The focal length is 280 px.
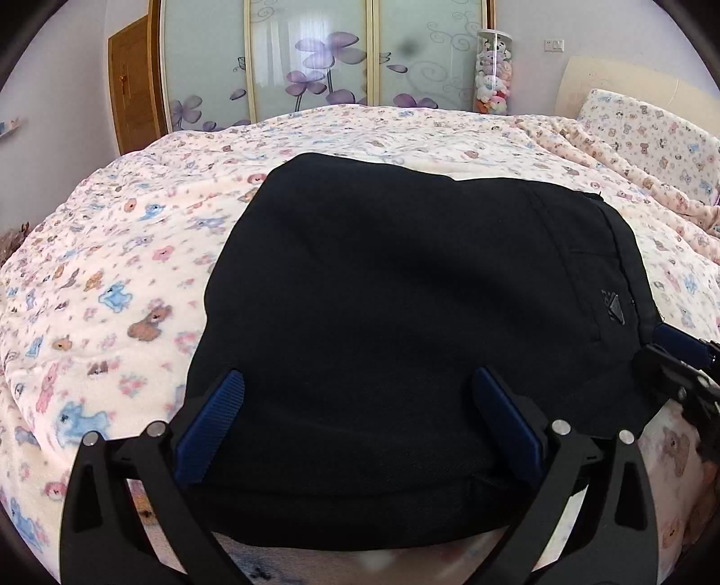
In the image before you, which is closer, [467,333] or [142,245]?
[467,333]

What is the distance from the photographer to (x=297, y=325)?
4.58 inches

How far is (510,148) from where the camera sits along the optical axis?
0.528 metres

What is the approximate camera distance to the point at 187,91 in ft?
4.279

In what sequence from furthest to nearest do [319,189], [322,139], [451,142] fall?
[322,139], [451,142], [319,189]

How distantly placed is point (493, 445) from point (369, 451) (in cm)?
4.8

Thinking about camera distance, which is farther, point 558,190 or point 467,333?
point 558,190

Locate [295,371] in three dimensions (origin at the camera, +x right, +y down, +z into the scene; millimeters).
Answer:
(-25, 30, 105)

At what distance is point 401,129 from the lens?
659 millimetres

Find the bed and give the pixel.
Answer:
[113,279]

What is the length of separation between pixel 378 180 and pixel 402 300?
84 mm

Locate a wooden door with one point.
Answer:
[133,90]

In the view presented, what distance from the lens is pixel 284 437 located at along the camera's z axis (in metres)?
0.090

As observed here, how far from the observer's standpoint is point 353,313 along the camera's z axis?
11.9 cm

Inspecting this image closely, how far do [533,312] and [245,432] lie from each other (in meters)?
0.136

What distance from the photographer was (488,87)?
1275 mm

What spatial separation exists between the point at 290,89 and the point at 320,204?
1.929 meters

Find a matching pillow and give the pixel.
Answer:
(648, 131)

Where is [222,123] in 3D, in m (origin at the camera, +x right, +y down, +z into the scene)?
(-0.996, -1.251, 1.548)

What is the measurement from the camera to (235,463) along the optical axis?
81 mm

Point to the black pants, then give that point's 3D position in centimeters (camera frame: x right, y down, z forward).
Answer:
(405,315), at (2.0, 0.9, 11.9)
